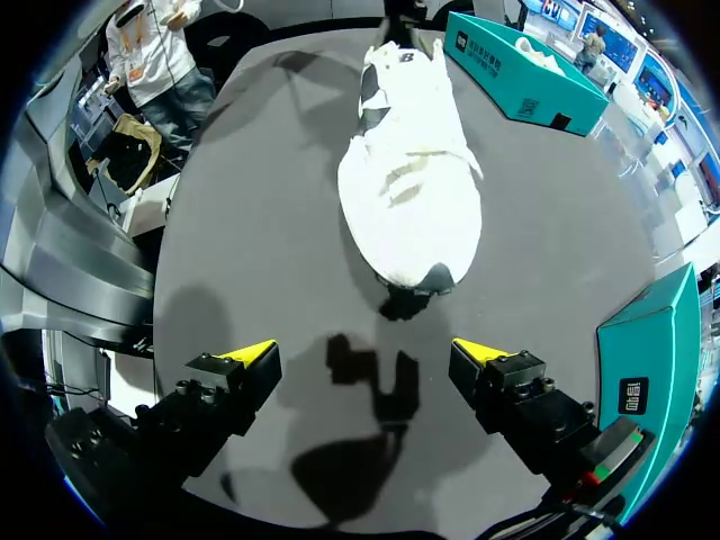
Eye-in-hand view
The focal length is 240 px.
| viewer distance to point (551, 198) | 11 inches |
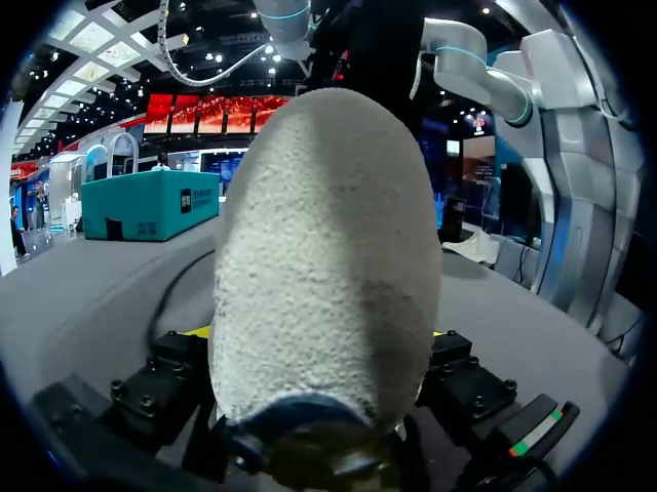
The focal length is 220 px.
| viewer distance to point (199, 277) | 9 inches |
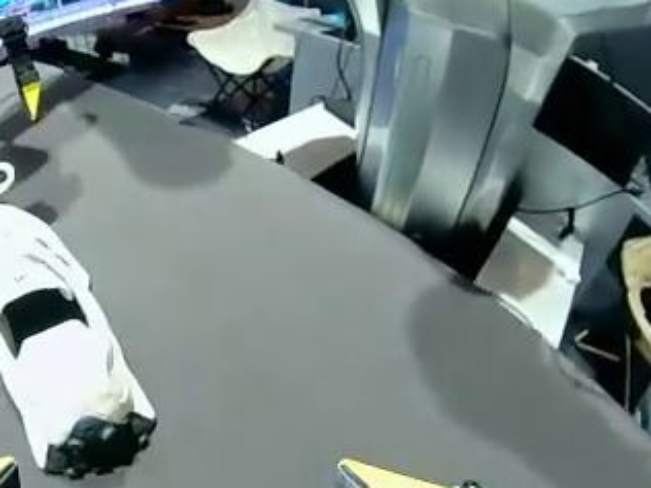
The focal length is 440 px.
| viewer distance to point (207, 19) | 141 inches |
